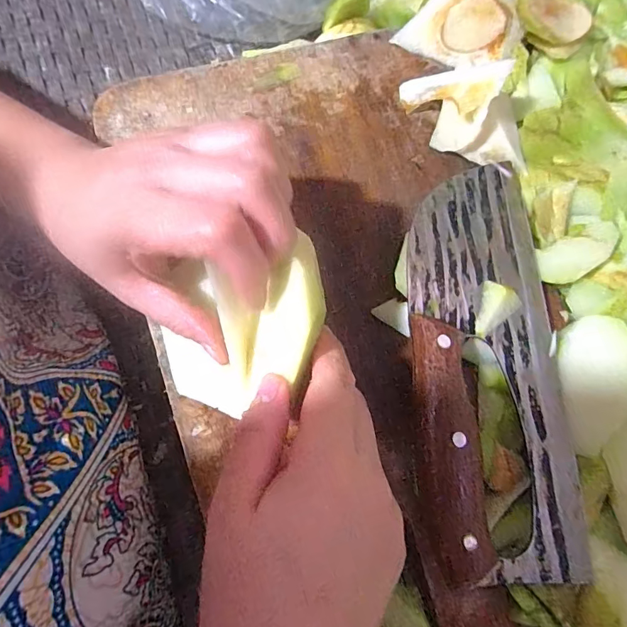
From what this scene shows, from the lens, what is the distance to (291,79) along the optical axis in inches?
11.22

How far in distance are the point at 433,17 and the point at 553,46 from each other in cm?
8.8

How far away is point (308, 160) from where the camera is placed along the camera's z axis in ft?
0.895

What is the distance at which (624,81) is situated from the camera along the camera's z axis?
0.309 metres

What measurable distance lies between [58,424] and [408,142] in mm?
254

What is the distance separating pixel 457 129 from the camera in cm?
27.6

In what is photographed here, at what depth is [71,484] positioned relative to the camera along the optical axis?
0.182 meters

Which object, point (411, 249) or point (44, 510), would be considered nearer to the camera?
point (44, 510)

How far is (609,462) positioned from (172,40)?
391 millimetres

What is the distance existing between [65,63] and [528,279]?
343 mm

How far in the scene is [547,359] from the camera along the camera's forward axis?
0.240 metres

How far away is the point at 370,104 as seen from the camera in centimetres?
28.7

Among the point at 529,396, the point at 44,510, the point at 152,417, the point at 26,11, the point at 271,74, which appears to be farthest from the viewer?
the point at 26,11

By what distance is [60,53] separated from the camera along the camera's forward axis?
0.307 metres

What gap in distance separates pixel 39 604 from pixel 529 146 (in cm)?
34.9

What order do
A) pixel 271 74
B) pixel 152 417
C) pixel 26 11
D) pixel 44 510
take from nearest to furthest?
pixel 44 510 → pixel 152 417 → pixel 271 74 → pixel 26 11

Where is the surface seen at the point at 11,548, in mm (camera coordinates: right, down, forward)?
(-108, 84, 155)

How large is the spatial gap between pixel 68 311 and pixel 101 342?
27mm

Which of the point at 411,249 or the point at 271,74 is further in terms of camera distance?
the point at 271,74

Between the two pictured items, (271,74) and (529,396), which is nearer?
(529,396)

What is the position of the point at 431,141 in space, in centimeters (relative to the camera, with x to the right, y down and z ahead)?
(7.6, -11.1, 28.0)

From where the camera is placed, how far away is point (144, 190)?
16.6cm

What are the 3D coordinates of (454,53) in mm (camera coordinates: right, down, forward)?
(96, -176, 294)
